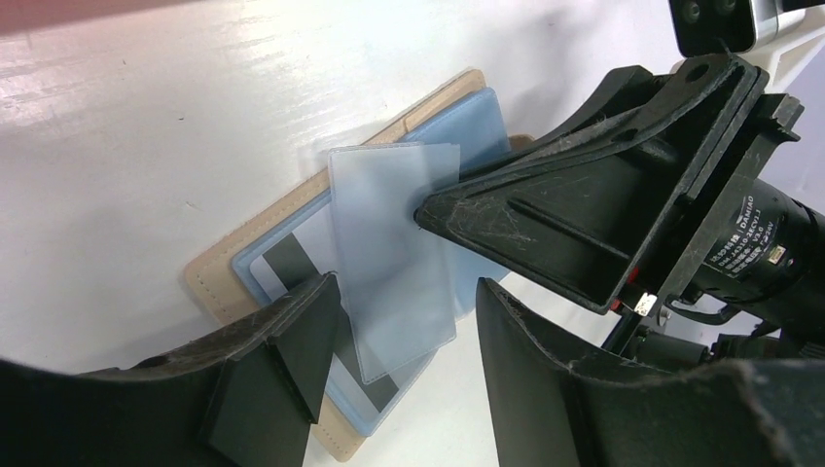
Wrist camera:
Operator: Quick check: is the striped credit card near <290, 253> to the right of the end effector? Write 1 for yes and 0 for no.
Robot: 0
Operator: Out of reach or not: with a 1.7 in straight-line reach from the fingertips, is the beige card holder near <213, 281> out of reach? Write 1 for yes and 0 for no.
Robot: 1
